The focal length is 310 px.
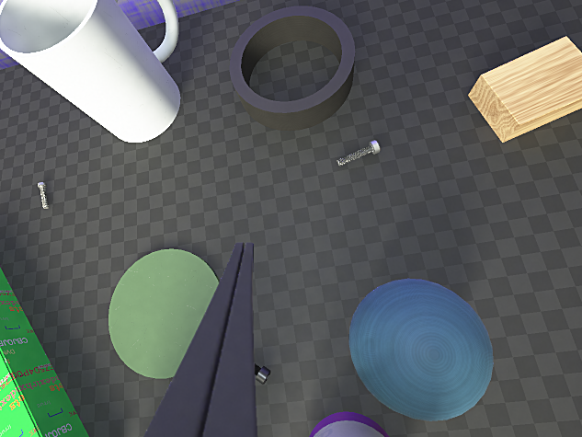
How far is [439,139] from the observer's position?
0.224 metres

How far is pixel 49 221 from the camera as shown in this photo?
0.253 metres

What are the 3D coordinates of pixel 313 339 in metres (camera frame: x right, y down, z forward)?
(0.014, 0.079, 0.200)

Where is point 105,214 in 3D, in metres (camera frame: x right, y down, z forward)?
(-0.153, -0.003, 0.247)

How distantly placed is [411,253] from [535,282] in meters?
0.071

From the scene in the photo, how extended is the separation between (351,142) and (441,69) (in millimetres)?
87

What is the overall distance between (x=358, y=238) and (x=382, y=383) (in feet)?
0.312

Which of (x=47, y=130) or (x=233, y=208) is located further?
(x=47, y=130)

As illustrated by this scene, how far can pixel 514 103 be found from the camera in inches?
7.88

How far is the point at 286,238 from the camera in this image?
220 mm

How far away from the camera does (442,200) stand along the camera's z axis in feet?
0.697

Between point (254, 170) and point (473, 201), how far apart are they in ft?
0.506

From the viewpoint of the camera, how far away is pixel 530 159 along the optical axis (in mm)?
211

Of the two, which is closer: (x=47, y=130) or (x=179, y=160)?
(x=179, y=160)

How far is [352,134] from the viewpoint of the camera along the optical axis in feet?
0.768

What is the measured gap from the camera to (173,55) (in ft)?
0.918
